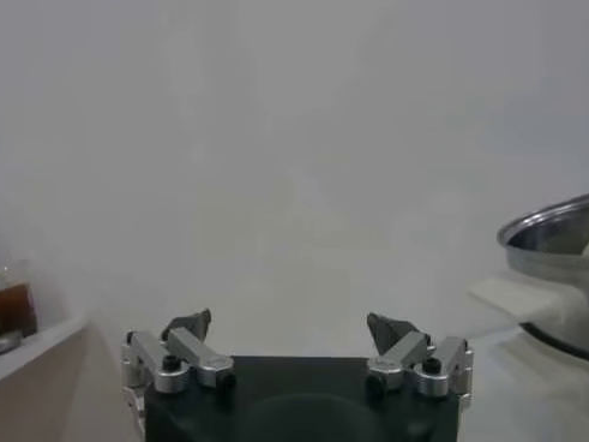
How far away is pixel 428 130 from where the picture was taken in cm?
64.0

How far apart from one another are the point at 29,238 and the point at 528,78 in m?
0.87

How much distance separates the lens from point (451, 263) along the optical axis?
0.66m

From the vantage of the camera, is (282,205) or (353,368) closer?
(353,368)

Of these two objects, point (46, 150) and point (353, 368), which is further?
point (46, 150)

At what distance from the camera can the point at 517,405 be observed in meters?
0.47

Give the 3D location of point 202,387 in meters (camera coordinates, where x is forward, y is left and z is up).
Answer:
(0.146, 0.035, -0.062)

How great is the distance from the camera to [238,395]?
5.52 inches

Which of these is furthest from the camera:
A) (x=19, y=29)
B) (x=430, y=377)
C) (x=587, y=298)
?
(x=19, y=29)

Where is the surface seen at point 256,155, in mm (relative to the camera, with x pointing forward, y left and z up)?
(645, 63, 107)

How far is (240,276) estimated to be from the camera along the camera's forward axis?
66.5cm

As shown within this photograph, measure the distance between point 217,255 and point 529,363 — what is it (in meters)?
0.47

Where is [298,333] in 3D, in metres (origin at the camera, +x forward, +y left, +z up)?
(0.674, -0.005, -0.191)

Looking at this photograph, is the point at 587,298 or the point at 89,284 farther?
the point at 89,284

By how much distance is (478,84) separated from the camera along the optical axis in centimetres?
63.3

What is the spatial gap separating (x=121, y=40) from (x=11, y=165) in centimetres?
28.5

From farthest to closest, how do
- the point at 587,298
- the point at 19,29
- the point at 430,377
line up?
the point at 19,29, the point at 587,298, the point at 430,377

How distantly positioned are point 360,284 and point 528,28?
1.566ft

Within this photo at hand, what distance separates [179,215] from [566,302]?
21.29 inches

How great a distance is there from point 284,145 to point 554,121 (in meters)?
0.43

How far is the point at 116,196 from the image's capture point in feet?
2.14

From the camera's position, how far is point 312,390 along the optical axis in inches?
5.65

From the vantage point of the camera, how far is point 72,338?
679 millimetres
